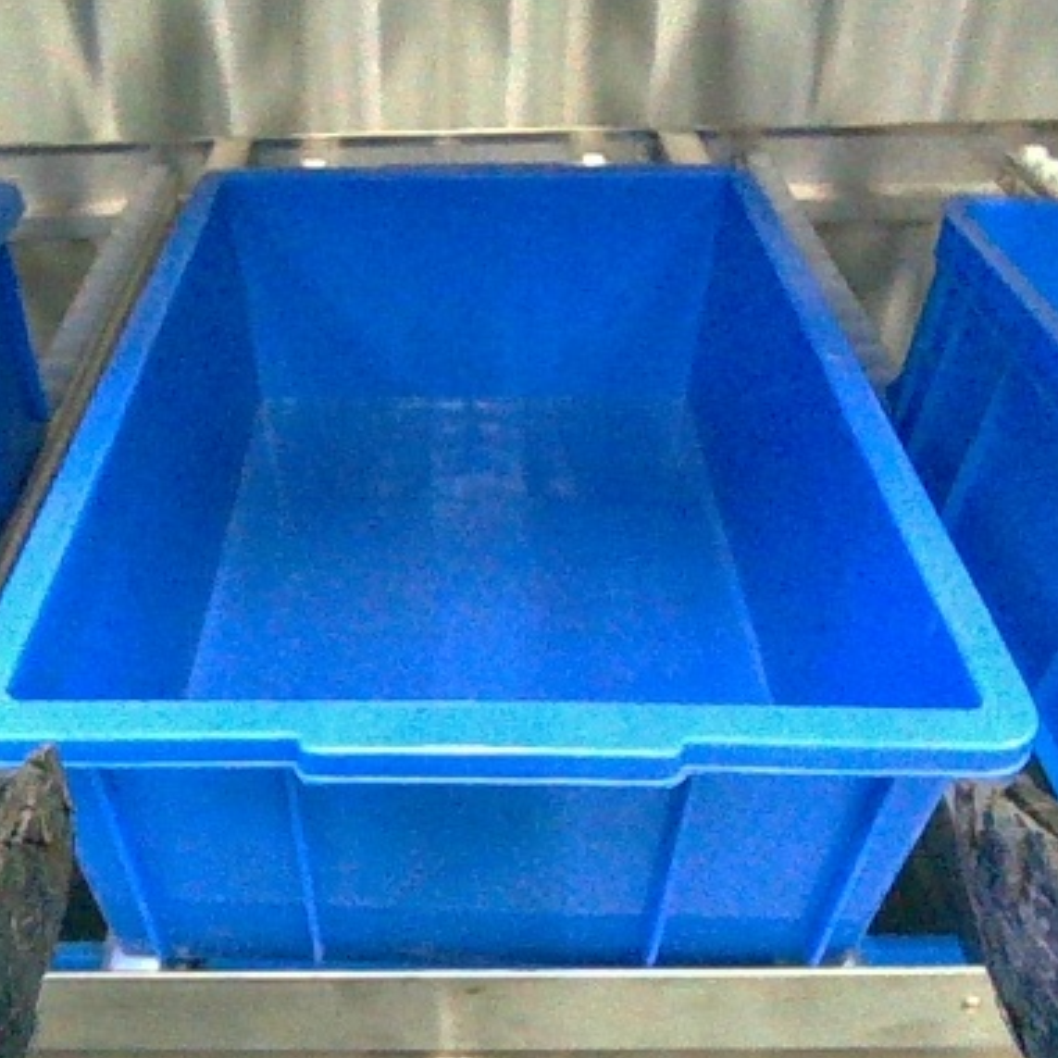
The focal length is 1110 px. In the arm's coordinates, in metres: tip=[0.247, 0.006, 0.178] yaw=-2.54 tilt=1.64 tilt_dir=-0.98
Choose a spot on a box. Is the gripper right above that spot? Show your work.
Box: pixel (495, 723)
Spot straight below the gripper: below the picture
Error right in the picture ~ 0.011 m
Error up in the picture ~ 0.210 m
Picture right, in the arm's axes = (cos(yaw), sin(yaw)) = (cos(-2.54), sin(-2.54)) = (-0.824, -0.566)
Picture up, in the arm's axes = (-sin(yaw), cos(yaw)) = (0.566, -0.824)
Move = error right * picture right + error up * picture up = 0.011 * (-0.824, -0.566) + 0.210 * (0.566, -0.824) = (0.110, -0.179) m
New position = tip + move = (0.247, 0.006) + (0.110, -0.179) = (0.357, -0.173) m
Length of the move = sqrt(0.110**2 + (-0.179)**2) = 0.210 m
Lined up (within 0.02 m)? 0.210 >= 0.02, so no
